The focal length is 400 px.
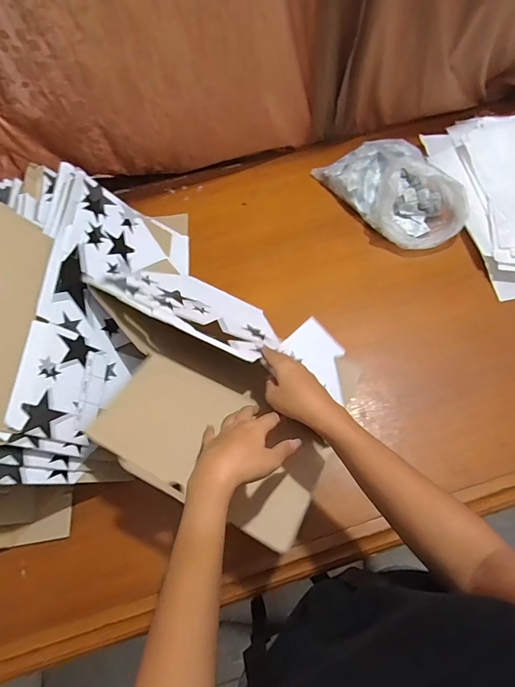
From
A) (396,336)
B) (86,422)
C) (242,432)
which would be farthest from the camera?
(396,336)

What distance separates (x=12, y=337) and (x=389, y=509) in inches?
21.25

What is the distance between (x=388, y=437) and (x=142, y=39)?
67.4 centimetres

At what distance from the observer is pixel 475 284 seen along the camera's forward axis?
0.688m

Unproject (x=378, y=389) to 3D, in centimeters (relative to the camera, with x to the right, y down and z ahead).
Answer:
(18.4, 6.9, 60.5)

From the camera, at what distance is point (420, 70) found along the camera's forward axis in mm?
765

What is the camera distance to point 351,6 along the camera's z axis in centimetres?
64.1

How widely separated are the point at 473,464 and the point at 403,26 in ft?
2.376

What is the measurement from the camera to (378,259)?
28.00 inches

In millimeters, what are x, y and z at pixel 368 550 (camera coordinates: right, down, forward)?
(142, 266, 509)

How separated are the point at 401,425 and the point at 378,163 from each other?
1.613 feet

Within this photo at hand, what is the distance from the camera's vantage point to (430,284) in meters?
0.695

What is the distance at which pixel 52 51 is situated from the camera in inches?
22.63

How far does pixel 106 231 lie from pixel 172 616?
1.786 feet

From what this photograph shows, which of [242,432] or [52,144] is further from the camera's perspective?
[52,144]

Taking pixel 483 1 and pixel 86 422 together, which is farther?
pixel 483 1

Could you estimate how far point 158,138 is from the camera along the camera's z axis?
2.461 feet

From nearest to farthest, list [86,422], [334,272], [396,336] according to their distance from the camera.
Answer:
[86,422] → [396,336] → [334,272]

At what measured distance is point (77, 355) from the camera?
21.13 inches

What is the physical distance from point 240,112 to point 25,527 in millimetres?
744

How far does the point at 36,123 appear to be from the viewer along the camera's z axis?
696 millimetres

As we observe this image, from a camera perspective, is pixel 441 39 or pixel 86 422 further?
pixel 441 39

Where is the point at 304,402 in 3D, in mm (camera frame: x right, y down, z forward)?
(49, 61, 412)
